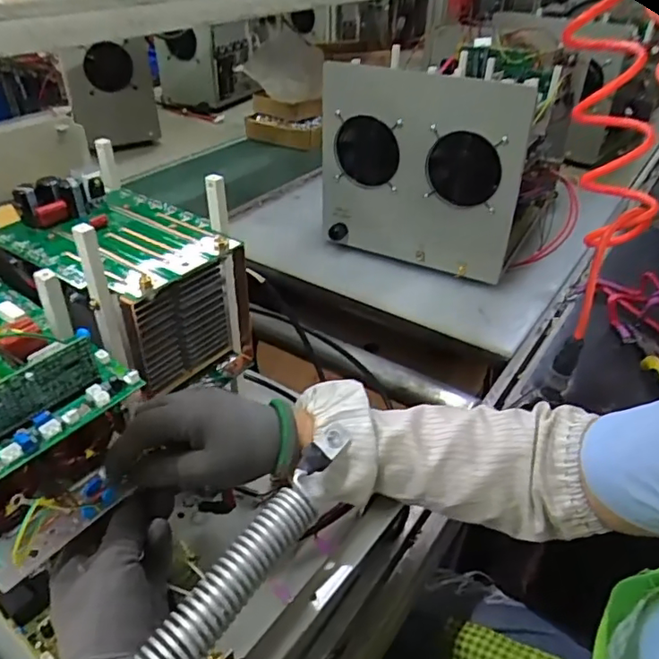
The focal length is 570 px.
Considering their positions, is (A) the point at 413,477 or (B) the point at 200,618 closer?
(B) the point at 200,618

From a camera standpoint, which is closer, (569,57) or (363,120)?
(363,120)

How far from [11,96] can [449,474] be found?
8.950 feet

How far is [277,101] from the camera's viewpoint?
4.936ft

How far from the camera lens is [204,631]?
32.3cm

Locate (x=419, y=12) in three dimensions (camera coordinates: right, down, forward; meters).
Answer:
(0.343, -1.208, 2.153)

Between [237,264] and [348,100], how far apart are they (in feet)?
1.454

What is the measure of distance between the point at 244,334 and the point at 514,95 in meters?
0.509

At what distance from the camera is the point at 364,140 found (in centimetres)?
90.2

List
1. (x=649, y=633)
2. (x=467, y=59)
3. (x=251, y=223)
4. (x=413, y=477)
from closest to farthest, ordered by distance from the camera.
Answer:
(x=649, y=633) < (x=413, y=477) < (x=467, y=59) < (x=251, y=223)

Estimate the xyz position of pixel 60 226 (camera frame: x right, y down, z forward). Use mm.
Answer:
(-244, -93, 514)

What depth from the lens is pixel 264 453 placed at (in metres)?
0.424

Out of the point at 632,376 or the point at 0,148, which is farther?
the point at 632,376

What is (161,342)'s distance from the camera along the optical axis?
1.652 ft

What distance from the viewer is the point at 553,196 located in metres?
1.159

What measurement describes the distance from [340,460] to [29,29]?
70.3cm

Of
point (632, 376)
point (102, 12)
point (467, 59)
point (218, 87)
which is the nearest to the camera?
point (632, 376)

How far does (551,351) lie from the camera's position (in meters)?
0.757

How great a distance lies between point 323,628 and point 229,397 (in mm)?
209

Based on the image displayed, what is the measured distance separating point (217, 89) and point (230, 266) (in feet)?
5.640

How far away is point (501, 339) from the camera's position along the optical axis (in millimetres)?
837

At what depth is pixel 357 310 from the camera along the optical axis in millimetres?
939

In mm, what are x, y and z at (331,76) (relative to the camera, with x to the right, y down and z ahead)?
(3, -377, 843)
